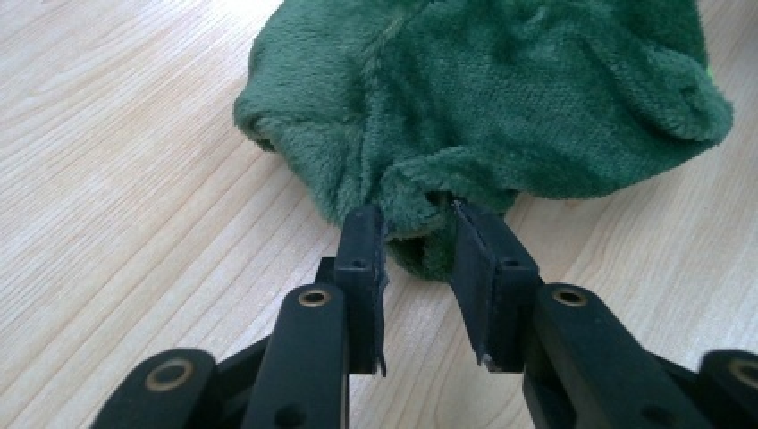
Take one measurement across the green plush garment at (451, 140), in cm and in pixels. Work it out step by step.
Real size ≈ 14.2 cm
Edges: (254, 140), (719, 140)
Apparent size = 719 - 254 = 465 px
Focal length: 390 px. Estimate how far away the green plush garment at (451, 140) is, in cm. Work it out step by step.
Depth = focal length · real size / apparent size = 390 · 14.2 / 465 = 11.9 cm
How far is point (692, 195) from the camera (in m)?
0.15
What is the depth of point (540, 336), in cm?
6.9
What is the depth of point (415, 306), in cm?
14.0
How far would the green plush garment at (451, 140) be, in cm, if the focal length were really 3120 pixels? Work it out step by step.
Depth = focal length · real size / apparent size = 3120 · 14.2 / 465 = 95.3 cm
